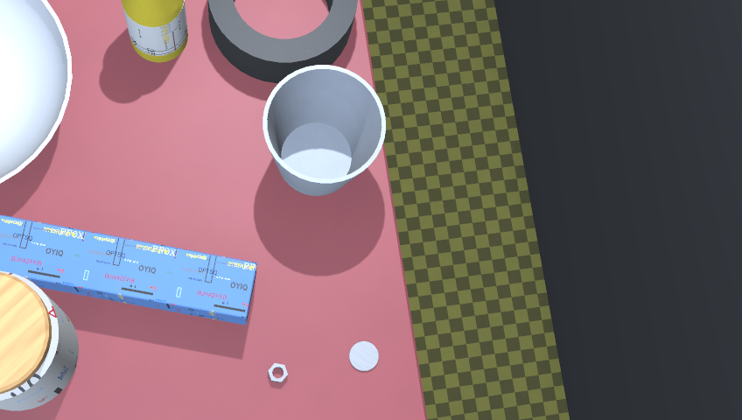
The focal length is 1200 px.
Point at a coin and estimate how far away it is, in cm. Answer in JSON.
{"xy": [363, 356], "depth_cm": 88.7}
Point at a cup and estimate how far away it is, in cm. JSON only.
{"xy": [323, 128], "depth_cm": 92.0}
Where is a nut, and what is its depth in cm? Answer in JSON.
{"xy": [280, 367], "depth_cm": 87.4}
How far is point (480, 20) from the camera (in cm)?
174.2
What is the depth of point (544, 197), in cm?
161.6
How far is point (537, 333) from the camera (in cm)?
164.9
